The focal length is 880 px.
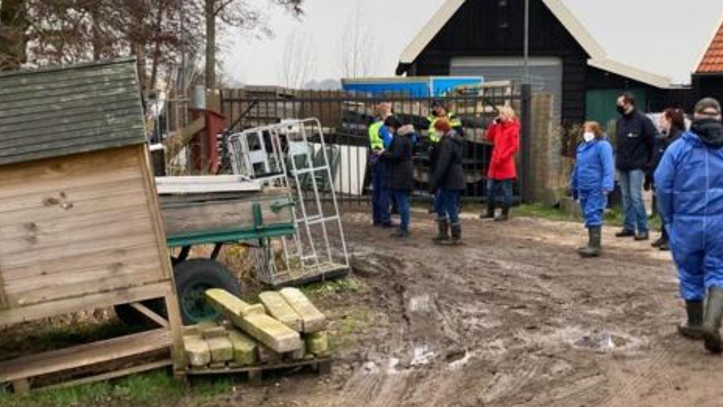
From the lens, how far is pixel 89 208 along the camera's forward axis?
19.4 ft

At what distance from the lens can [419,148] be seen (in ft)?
48.3

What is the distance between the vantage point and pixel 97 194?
19.4ft

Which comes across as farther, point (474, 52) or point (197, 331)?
point (474, 52)

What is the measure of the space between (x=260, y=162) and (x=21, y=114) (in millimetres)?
4081

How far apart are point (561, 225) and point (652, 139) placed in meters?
2.13

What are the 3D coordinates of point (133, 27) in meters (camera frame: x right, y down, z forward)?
(-3.22, -2.50, 12.76)

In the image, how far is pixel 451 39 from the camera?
79.1 ft

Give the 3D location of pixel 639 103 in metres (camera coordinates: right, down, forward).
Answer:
(7.71, -2.77, 23.75)

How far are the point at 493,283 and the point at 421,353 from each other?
2.44 metres

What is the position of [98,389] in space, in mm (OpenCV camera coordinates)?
(-1746, 1241, 6056)

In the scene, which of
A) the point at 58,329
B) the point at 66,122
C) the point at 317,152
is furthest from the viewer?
the point at 317,152

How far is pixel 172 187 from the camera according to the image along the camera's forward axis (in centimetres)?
741

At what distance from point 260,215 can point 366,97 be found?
751cm

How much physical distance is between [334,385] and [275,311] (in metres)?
0.80

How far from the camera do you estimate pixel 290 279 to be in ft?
28.5

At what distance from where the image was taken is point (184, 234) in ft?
23.4

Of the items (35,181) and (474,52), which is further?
(474,52)

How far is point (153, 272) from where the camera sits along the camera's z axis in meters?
6.09

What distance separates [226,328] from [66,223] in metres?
1.40

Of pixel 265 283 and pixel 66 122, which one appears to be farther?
pixel 265 283

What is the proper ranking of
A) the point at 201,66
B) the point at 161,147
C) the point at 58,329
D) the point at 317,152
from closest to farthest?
the point at 58,329, the point at 161,147, the point at 317,152, the point at 201,66

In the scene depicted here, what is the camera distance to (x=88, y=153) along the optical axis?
230 inches
